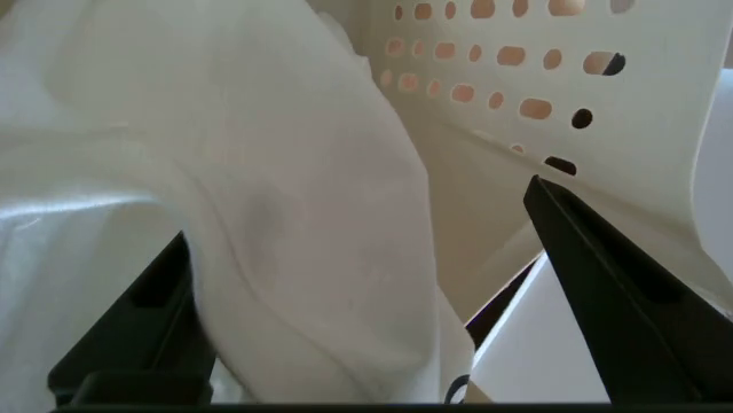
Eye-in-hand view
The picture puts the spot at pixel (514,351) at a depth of 59.3 cm.
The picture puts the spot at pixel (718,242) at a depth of 47.2 cm.
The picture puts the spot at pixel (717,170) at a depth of 50.9 cm.
